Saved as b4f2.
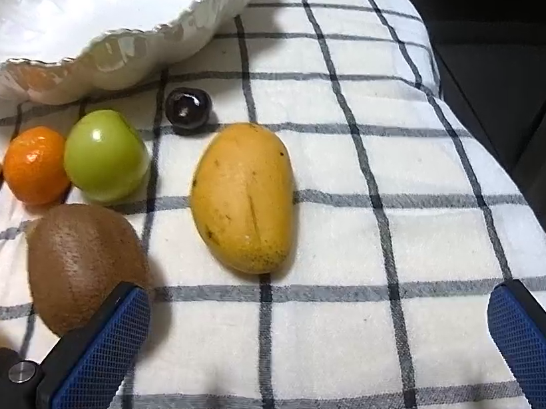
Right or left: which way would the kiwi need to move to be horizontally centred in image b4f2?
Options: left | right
right

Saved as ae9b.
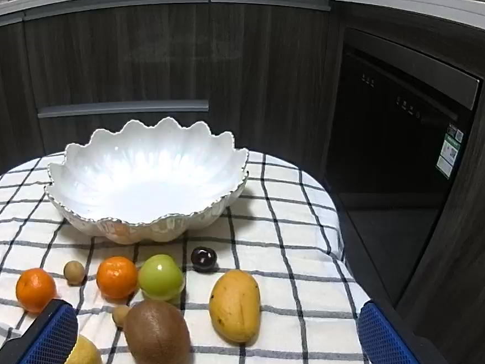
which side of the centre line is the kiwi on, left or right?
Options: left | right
left

